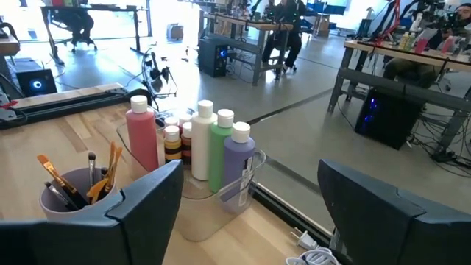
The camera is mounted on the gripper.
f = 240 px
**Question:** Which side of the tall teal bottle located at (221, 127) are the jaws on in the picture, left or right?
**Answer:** right

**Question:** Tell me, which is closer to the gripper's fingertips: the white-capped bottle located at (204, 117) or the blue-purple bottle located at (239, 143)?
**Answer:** the blue-purple bottle

